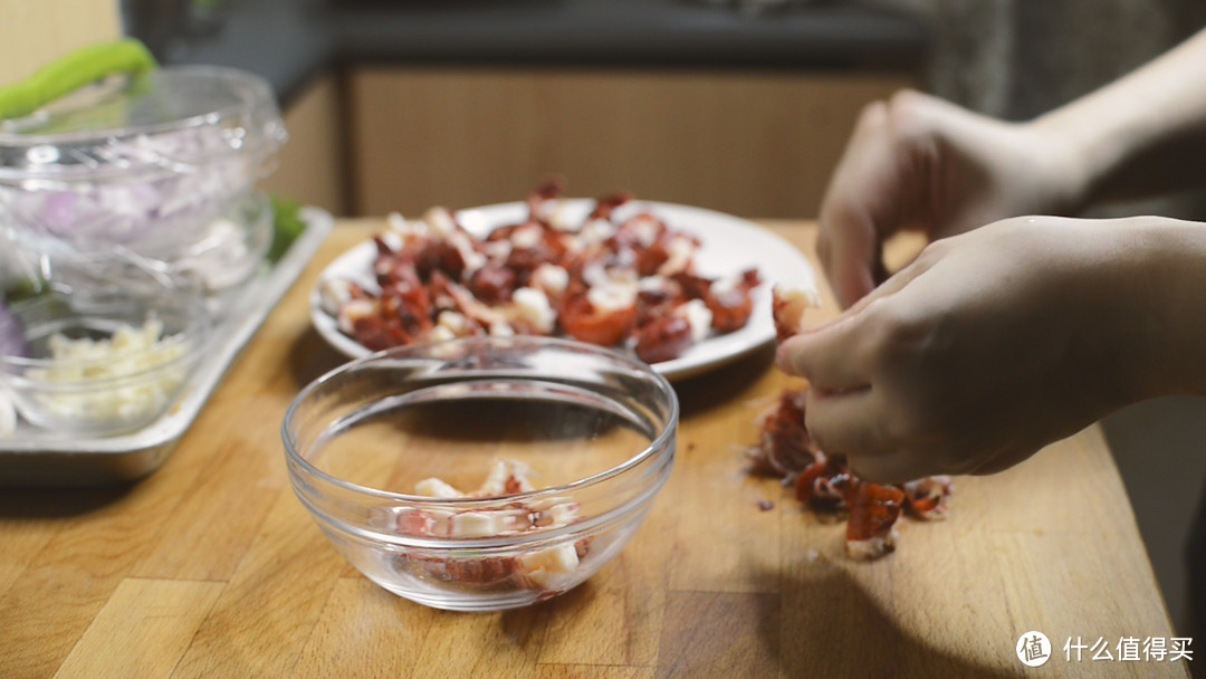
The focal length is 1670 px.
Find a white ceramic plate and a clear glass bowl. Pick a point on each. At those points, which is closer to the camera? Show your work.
White ceramic plate: at (694, 221), depth ≈ 85.6 cm
Clear glass bowl: at (460, 447), depth ≈ 65.0 cm
Compare the depths: 65.0 < 85.6
Answer: clear glass bowl
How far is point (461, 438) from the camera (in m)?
0.654
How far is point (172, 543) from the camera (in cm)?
61.0
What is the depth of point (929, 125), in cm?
69.0
